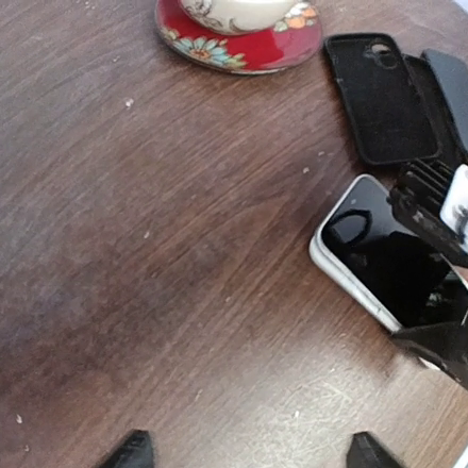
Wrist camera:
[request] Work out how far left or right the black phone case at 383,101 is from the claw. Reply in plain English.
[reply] The side offset from the fingertips to the black phone case at 383,101 works out to 5 inches right.
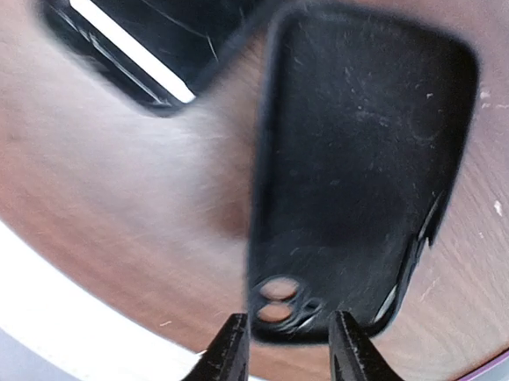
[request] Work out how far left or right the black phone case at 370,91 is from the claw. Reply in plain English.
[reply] The side offset from the fingertips to the black phone case at 370,91 works out to 1 inch right.
